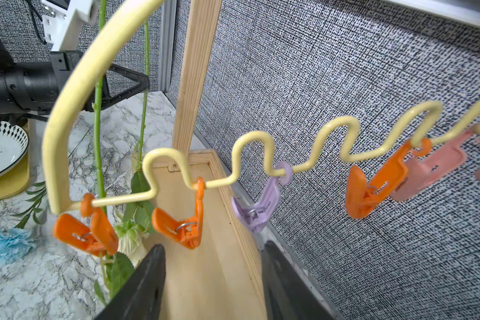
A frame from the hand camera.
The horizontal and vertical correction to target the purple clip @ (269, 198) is 38 millimeters to the right and 3 millimeters up.
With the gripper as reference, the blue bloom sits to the left.
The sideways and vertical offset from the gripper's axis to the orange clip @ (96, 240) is 82 millimeters to the left and 22 millimeters down.
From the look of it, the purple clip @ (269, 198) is 128 millimeters from the camera.
